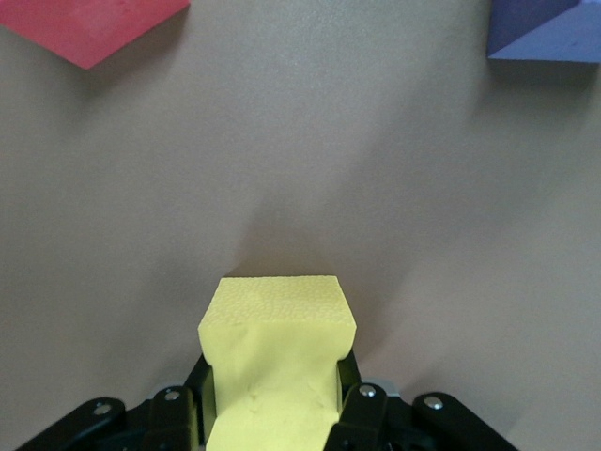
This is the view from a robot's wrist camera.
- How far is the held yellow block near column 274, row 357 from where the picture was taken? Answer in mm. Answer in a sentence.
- The held yellow block near column 274, row 357 lies at roughly 135 mm from the camera.
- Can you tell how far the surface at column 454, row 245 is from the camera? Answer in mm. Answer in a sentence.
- The distance between the lens and the surface at column 454, row 245 is 192 mm.
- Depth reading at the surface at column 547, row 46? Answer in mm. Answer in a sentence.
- The scene depth at the surface at column 547, row 46 is 161 mm.
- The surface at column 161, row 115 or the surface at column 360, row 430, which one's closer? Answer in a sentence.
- When the surface at column 360, row 430 and the surface at column 161, row 115 are compared by distance to the camera, the closer is the surface at column 360, row 430.
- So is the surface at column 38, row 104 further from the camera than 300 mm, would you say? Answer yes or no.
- No
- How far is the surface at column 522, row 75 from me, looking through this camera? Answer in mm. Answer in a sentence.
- The surface at column 522, row 75 lies at roughly 180 mm from the camera.
